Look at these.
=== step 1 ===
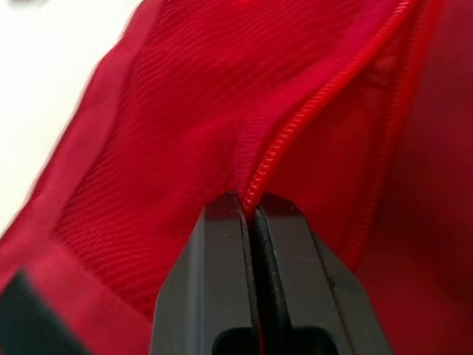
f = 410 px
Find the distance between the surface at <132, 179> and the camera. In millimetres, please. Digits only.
129
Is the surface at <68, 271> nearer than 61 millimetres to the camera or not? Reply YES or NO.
NO
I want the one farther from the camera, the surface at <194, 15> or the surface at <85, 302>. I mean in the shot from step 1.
surface at <194, 15>
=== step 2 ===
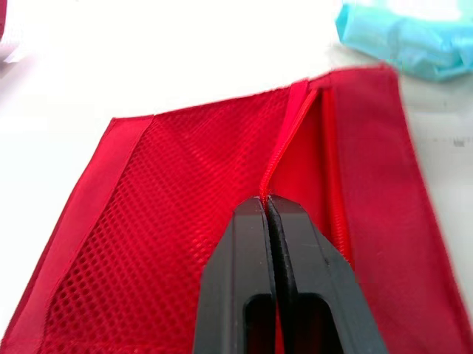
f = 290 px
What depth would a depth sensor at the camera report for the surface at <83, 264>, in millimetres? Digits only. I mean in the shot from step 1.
121
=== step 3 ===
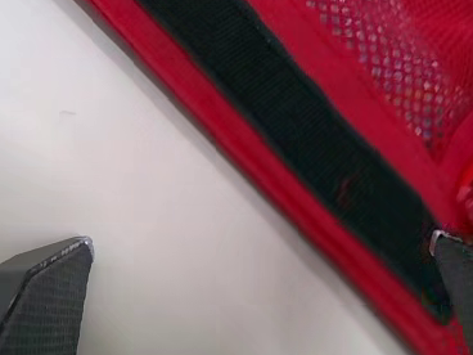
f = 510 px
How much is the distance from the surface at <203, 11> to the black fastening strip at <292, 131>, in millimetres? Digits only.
38
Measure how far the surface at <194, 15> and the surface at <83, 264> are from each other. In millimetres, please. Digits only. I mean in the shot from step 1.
94
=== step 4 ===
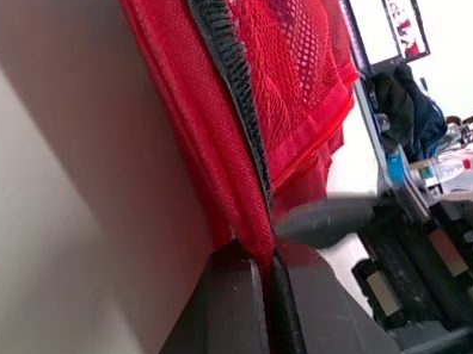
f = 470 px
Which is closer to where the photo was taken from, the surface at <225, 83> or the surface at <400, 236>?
surface at <225, 83>
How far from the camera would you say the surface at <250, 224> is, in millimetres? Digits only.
82
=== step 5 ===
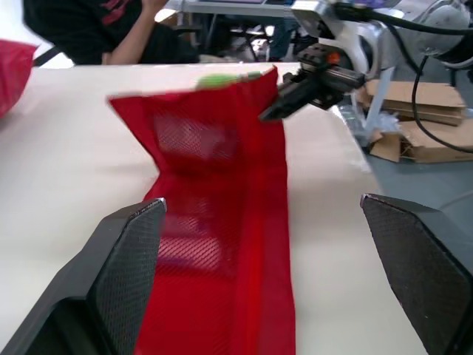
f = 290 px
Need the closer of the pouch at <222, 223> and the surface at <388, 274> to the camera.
surface at <388, 274>
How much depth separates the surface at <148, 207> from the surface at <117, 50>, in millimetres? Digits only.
799
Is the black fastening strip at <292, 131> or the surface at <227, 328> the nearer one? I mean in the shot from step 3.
surface at <227, 328>
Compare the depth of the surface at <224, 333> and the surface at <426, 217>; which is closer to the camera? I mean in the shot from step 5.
surface at <426, 217>
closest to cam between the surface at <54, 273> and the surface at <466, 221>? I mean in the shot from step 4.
surface at <54, 273>
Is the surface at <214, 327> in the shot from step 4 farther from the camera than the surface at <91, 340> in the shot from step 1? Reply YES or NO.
NO
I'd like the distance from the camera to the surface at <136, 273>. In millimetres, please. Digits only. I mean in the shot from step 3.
101
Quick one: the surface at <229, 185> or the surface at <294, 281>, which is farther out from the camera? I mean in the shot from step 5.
surface at <229, 185>
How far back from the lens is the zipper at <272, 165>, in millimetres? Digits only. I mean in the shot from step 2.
122
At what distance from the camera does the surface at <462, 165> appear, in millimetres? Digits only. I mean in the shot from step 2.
124
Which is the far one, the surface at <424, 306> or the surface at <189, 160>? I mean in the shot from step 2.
surface at <189, 160>
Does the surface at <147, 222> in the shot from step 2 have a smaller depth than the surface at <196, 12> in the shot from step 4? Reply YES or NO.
NO
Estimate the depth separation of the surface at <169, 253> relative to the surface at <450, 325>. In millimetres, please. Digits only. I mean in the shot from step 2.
34
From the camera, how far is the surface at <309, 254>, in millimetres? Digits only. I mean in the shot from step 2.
65
